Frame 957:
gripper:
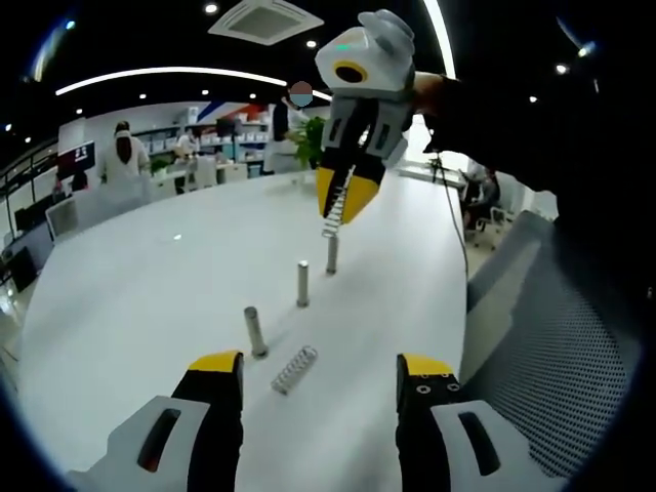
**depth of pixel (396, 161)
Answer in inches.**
about 6.8 in

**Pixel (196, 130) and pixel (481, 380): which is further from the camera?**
pixel (196, 130)

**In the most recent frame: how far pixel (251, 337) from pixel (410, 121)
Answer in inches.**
about 9.5 in

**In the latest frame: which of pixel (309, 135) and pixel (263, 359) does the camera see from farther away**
pixel (309, 135)

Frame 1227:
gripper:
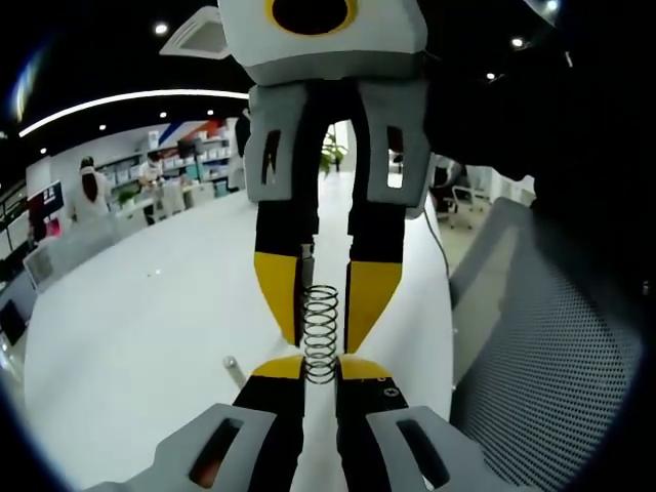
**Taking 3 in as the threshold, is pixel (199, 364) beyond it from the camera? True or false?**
true

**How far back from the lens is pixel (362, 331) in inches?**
about 3.4 in

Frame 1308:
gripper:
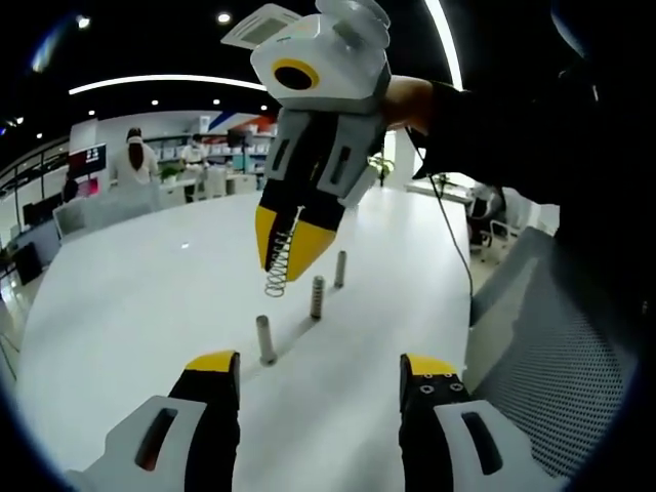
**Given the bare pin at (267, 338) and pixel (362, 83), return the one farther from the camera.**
the bare pin at (267, 338)

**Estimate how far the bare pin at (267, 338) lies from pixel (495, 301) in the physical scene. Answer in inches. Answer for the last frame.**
about 13.4 in

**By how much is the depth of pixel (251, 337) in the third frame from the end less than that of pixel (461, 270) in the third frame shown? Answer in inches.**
9.5 in

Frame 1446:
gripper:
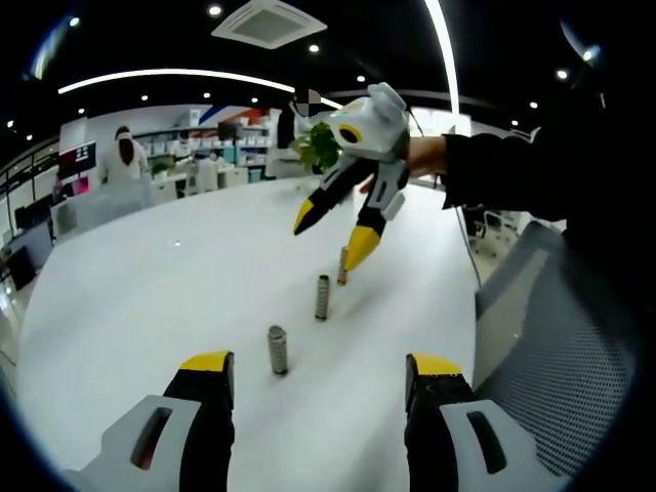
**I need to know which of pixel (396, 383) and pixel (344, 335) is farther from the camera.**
pixel (344, 335)

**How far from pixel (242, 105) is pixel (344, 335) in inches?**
about 208.9 in

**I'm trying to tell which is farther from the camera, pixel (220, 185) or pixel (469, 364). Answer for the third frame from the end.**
pixel (220, 185)

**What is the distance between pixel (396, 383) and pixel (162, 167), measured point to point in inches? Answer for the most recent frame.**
about 144.3 in

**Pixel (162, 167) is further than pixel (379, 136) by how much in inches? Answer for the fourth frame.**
about 86.8 in

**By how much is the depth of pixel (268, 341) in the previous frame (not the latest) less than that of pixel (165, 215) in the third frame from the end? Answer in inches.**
74.7 in

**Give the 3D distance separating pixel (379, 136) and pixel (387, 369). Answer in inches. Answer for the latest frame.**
about 9.2 in

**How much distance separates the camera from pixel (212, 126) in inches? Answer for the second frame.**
about 148.4 in

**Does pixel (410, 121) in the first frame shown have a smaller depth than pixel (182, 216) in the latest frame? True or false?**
true

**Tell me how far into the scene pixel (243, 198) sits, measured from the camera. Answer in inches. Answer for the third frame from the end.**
about 43.2 in

